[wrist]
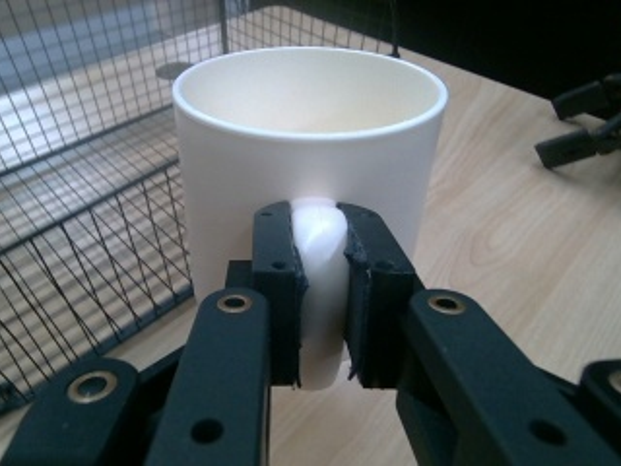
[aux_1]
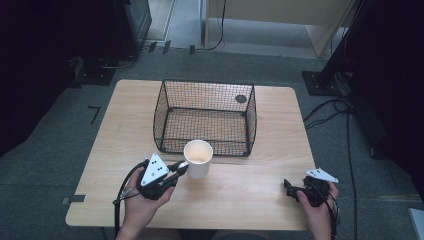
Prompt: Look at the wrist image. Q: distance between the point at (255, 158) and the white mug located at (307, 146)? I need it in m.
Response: About 0.013 m apart.

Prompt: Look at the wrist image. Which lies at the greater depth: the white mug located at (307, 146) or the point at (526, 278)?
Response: Probably the point at (526, 278).

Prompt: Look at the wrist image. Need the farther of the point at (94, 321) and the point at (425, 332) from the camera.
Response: Farther: the point at (94, 321)

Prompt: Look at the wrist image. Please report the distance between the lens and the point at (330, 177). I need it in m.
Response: 0.101 m, roughly.

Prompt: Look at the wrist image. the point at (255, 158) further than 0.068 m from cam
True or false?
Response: true

